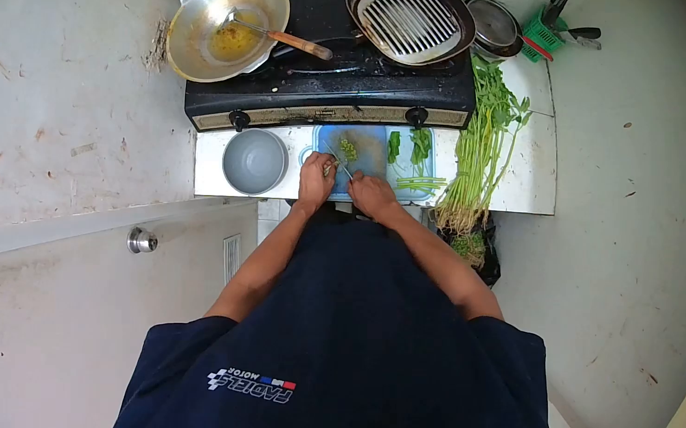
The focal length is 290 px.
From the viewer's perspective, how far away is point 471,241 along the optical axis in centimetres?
111.9

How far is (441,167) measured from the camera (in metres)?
0.72

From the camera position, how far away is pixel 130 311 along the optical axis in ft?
1.88

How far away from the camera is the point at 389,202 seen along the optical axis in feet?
1.91

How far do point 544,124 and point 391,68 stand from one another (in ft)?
1.75

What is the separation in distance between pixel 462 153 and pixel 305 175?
0.40m

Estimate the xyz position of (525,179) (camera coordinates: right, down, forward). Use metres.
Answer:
(0.537, -0.098, 0.705)

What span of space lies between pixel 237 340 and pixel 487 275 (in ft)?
3.82

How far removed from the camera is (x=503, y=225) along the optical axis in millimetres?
1030

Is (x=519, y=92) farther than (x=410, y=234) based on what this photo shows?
Yes

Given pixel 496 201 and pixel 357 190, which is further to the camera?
pixel 496 201

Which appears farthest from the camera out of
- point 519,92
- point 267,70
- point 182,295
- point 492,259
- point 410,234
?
point 492,259

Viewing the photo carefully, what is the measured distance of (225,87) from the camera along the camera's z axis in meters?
0.58

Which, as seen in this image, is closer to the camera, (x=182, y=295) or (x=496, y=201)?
(x=496, y=201)

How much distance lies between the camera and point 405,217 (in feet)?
1.81

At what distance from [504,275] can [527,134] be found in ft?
1.88

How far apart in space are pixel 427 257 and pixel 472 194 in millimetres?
329

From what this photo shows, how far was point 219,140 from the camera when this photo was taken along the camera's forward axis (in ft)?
2.42

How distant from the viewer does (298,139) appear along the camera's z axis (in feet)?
2.37

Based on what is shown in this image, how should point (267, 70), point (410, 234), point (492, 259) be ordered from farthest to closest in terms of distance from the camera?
point (492, 259), point (267, 70), point (410, 234)

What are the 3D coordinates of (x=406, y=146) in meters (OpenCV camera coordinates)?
(0.164, -0.170, 0.705)

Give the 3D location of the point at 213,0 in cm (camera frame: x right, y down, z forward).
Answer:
(-29.7, -52.1, 49.2)

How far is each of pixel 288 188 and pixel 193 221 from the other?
0.41 m
